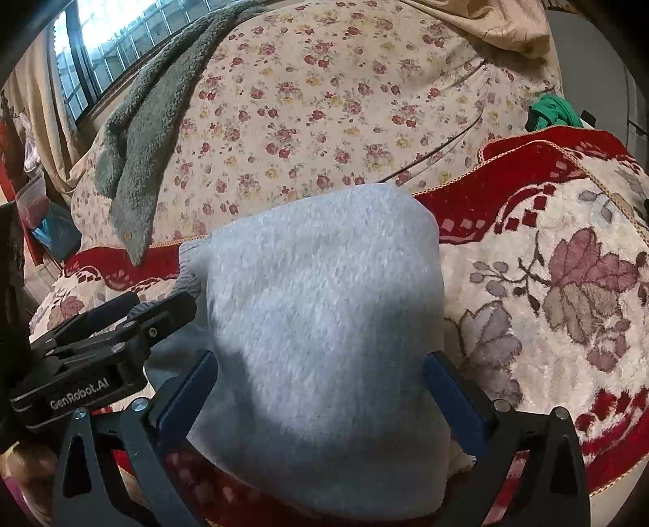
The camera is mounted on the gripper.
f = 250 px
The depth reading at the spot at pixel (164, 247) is fifty-four centimetres.
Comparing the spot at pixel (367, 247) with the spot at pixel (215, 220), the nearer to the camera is the spot at pixel (367, 247).
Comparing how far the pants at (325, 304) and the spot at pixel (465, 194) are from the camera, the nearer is the pants at (325, 304).
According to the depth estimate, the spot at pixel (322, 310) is fourteen centimetres from the camera.
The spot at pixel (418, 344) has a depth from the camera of twelve centimetres.
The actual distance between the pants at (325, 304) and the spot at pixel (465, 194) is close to thirty-eight centimetres.
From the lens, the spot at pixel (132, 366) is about eight centimetres away.
